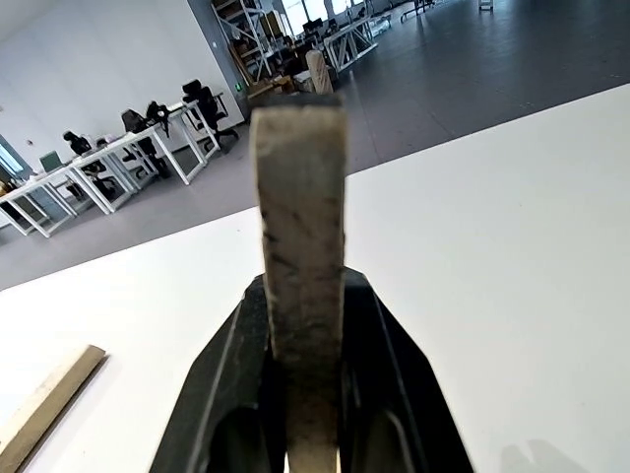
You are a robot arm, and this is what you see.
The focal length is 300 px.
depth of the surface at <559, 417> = 5.4 in.
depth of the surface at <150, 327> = 12.4 in.
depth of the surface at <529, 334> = 6.7 in.
